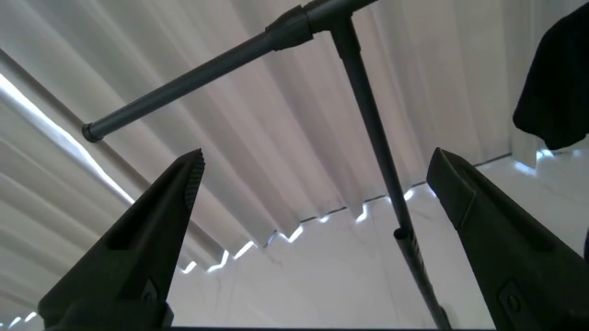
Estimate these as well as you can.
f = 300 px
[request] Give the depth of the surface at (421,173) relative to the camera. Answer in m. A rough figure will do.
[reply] About 1.36 metres.
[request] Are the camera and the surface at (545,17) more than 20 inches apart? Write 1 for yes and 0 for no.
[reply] 1
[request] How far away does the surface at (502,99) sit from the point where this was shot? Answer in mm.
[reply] The camera is 1138 millimetres from the surface at (502,99).
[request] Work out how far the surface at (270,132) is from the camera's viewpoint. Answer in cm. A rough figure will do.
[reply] 119 centimetres or so.
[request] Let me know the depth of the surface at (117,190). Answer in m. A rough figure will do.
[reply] That's 1.29 metres.
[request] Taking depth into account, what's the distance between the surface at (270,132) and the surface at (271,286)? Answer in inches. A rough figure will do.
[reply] ~29 inches
